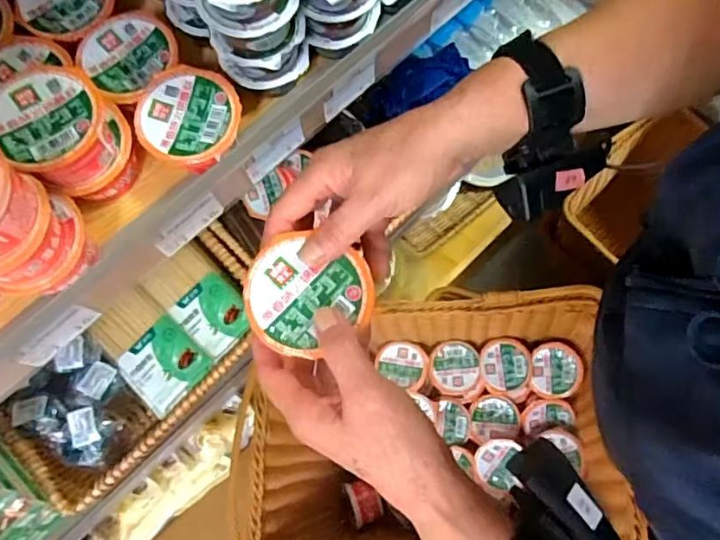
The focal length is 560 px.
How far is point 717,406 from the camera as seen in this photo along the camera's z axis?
22.1 cm

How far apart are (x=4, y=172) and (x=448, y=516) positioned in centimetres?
30.6

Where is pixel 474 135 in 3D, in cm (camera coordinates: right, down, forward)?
(6.5, -7.6, 31.5)

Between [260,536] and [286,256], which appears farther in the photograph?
[260,536]

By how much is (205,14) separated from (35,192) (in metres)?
0.159

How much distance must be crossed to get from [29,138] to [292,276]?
19.5 centimetres

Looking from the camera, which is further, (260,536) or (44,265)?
(260,536)

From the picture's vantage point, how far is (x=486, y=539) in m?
0.285

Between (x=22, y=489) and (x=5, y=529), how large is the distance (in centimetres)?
4.2

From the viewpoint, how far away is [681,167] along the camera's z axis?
26.5 cm

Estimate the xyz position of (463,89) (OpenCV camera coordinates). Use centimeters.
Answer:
(6.0, -10.4, 32.1)

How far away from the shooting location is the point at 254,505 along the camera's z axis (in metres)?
0.689

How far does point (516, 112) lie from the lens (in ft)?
1.034

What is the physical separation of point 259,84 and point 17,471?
1.800 feet

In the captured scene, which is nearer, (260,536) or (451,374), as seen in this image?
(260,536)

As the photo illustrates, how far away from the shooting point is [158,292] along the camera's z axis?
2.434 feet

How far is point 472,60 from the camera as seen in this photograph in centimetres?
83.9

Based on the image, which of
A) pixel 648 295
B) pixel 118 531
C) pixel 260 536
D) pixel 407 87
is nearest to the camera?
pixel 648 295

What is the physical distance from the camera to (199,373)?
0.717 meters

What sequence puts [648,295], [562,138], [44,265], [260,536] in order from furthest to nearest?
[260,536], [44,265], [562,138], [648,295]

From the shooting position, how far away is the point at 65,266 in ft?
1.306

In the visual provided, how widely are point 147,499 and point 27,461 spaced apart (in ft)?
0.787

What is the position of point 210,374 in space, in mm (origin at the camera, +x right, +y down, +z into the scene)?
(-187, 131, 717)
